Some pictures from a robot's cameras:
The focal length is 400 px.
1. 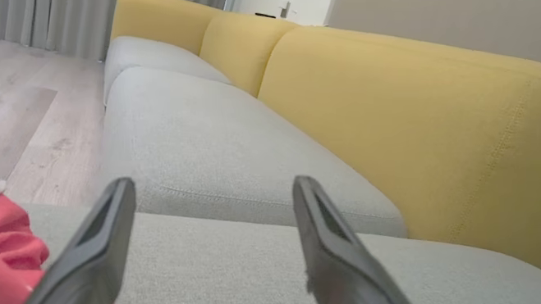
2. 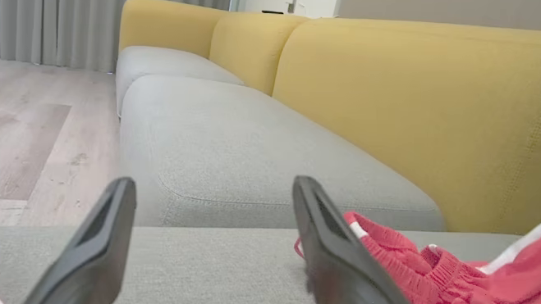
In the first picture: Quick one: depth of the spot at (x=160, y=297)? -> I'd say 0.30 metres.
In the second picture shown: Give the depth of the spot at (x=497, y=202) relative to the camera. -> Somewhere near 0.77 metres.
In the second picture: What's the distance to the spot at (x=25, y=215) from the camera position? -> Roughly 0.99 metres.
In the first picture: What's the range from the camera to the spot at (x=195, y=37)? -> Close to 2.72 metres.
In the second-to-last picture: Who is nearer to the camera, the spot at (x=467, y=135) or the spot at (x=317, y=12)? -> Going with the spot at (x=467, y=135).
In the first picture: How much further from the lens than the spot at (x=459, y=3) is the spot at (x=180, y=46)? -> Estimated 1.42 metres.
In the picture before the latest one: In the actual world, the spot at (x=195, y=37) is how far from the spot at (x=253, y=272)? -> About 2.56 metres apart.
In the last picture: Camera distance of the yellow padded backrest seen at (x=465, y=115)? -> Maybe 0.83 metres.
